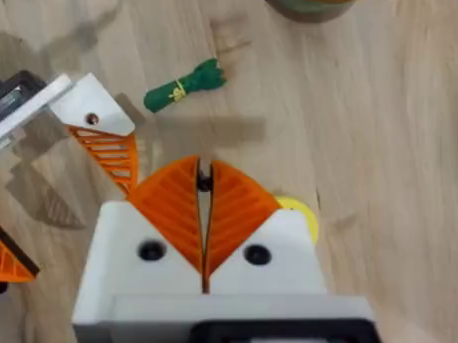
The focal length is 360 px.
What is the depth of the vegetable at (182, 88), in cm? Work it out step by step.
Real size: about 10.1 cm
Opposite edges: (146, 107), (222, 68)
Apparent size = sqrt((222 - 146)^2 + (107 - 68)^2) = 85 px
Distance = focal length * real size / apparent size = 360 * 10.1 / 85 = 42.8 cm
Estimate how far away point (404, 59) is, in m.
0.471
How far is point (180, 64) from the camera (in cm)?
44.4
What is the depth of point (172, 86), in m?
0.427
